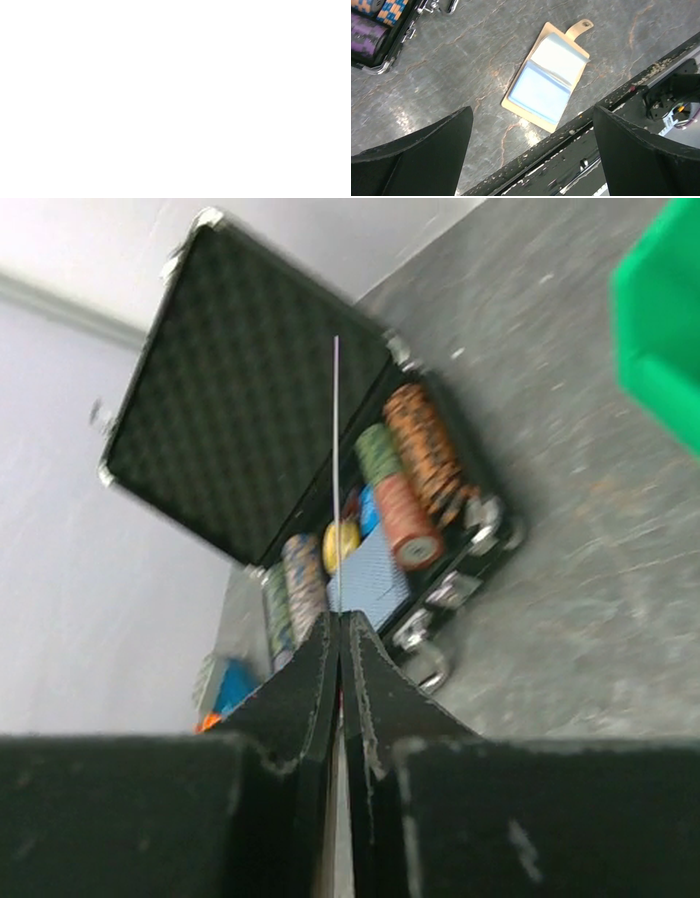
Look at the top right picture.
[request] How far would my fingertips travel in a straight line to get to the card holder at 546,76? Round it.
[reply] 8 inches.
